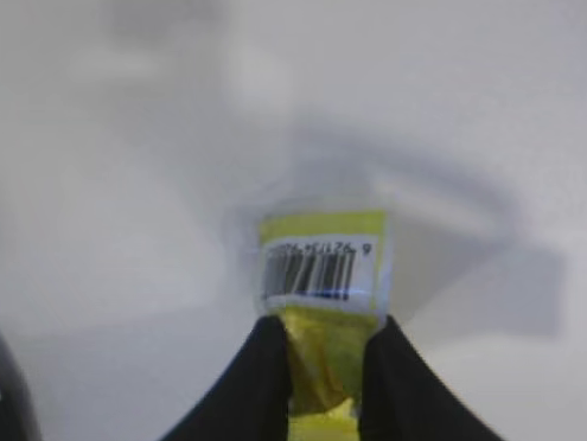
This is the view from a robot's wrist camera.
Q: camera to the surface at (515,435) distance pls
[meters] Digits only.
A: 0.136
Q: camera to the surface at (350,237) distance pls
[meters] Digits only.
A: 0.113
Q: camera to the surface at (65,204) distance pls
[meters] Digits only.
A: 0.134
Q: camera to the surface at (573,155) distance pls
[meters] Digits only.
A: 0.117
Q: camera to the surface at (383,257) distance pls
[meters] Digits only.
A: 0.110
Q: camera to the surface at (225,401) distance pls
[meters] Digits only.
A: 0.086
